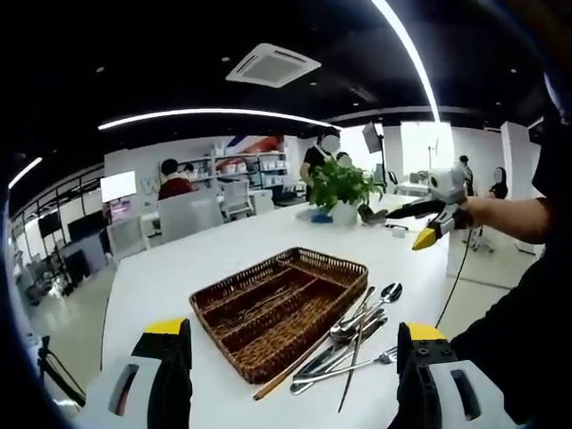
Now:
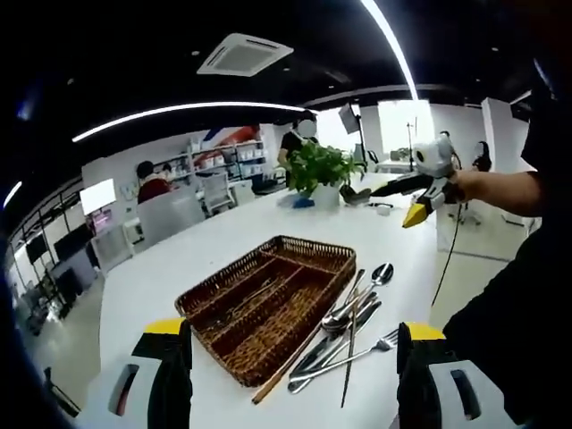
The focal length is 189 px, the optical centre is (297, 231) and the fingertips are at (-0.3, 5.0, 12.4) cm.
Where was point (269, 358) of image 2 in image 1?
[276, 358]
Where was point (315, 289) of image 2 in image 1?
[326, 300]
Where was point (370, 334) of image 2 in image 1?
[374, 347]
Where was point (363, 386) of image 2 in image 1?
[361, 394]
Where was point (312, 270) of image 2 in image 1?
[326, 282]
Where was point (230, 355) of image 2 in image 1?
[238, 352]
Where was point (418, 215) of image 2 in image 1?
[428, 239]
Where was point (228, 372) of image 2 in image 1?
[234, 368]
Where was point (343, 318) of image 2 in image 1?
[350, 330]
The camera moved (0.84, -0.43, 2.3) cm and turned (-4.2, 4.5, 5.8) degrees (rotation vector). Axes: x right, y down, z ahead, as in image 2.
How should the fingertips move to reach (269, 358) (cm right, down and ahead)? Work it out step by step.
In image 1: (276, 358)
Lens distortion: noticeable, but triangulation still works here
With the camera's turn undone = (276, 358) rotated by (4.2, -4.5, -5.8) degrees = (274, 342)
Shift in y = 342 - 358 = -16 px
Pixels from centre = 342 - 231 = 111 px
Depth = (focal length * move down - pixels from centre * move ahead) / shift = (189 * (-0.43) - 111 * 2.3) / (-16) = (-81.27 - 255.3) / (-16) = -336.57 / (-16) = 21.0 cm
Right of the camera ≈ -3.8 cm
Down from the camera ≈ 17.0 cm
Offset = (right, down, depth) - fingertips = (-3.8, 17.0, 21.0) - (-0.3, 5.0, 12.4) = (-3.5, 12.0, 8.6) cm
Would the fingertips close on that exact spot? no
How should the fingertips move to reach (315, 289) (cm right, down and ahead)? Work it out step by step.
In image 1: (326, 300)
Lens distortion: small
With the camera's turn undone = (326, 300) rotated by (4.2, -4.5, -5.8) degrees = (316, 282)
Shift in y = 282 - 289 = -7 px, too small to triangulate
Depth ≈ 38.2 cm
Right of the camera ≈ 3.7 cm
Down from the camera ≈ 12.0 cm
Offset = (right, down, depth) - fingertips = (3.7, 12.0, 38.2) - (-0.3, 5.0, 12.4) = (4.0, 7.0, 25.8) cm
Would the fingertips close on that exact spot? no
